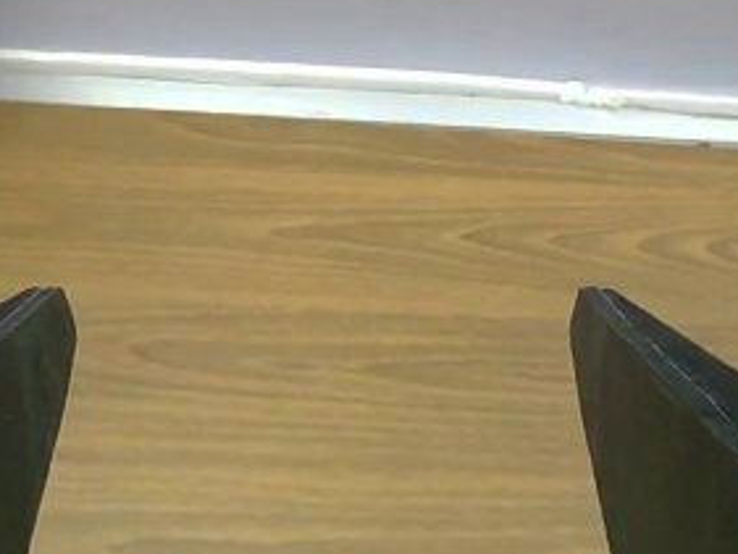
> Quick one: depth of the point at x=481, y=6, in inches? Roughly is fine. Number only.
21
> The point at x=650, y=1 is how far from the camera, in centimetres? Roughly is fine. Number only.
52
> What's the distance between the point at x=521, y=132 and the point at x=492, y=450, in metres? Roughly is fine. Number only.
0.18
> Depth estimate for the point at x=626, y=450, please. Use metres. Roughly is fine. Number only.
0.13
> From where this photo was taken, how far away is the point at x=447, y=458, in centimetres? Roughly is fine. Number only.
49
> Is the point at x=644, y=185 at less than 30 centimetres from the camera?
No.
